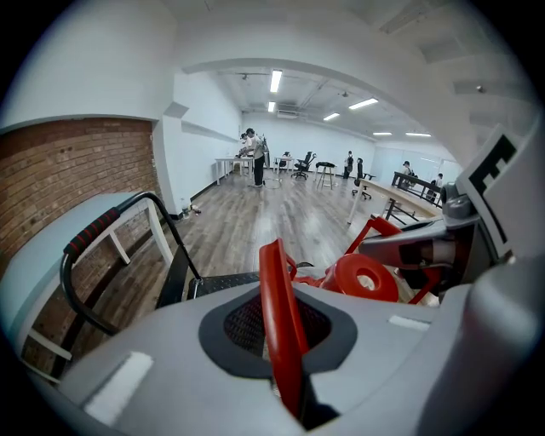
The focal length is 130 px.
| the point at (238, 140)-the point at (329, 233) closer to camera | The point at (329, 233) |
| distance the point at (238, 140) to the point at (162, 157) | 4.70 metres |
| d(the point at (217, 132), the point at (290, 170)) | 4.19 metres |
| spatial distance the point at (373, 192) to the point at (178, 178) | 6.13 metres |
